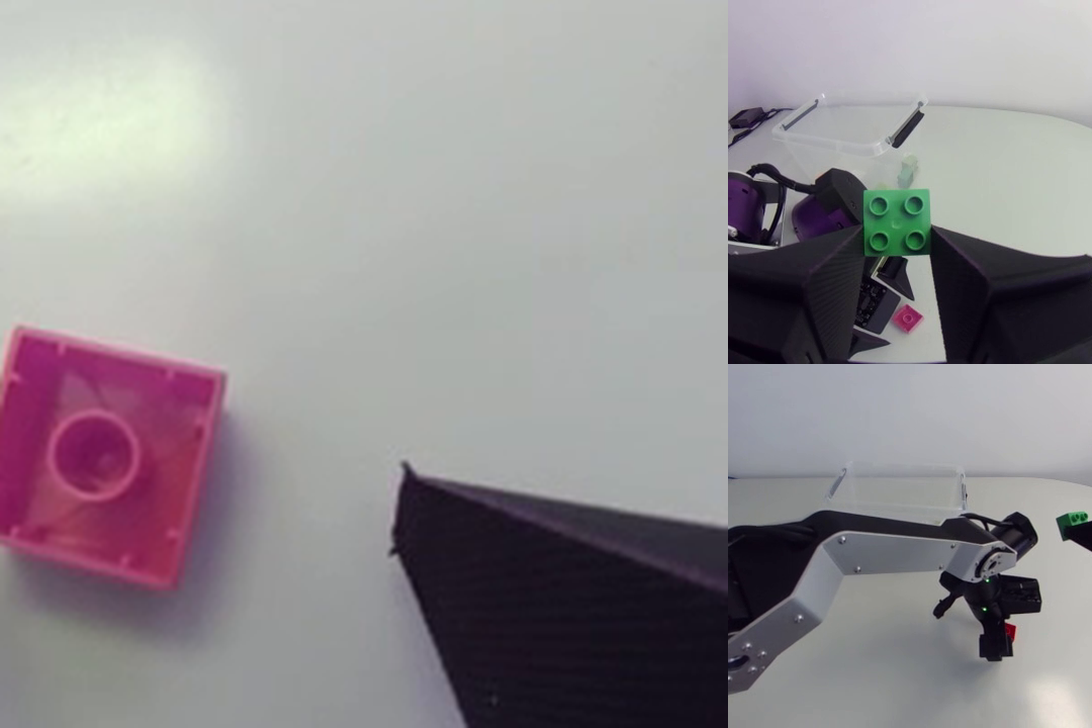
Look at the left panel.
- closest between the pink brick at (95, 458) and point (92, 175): The pink brick at (95, 458).
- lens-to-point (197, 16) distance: 147 millimetres.
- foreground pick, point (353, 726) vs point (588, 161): Point (353, 726).
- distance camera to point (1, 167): 136 millimetres.
